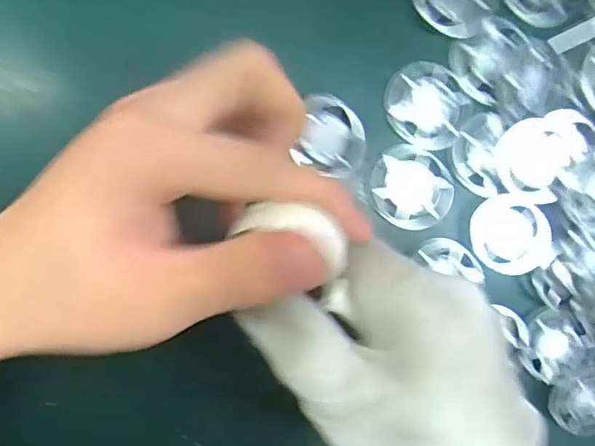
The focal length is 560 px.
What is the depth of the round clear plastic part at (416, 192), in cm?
28.3
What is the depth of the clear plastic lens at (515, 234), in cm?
28.8
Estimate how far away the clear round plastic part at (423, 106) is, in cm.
27.6
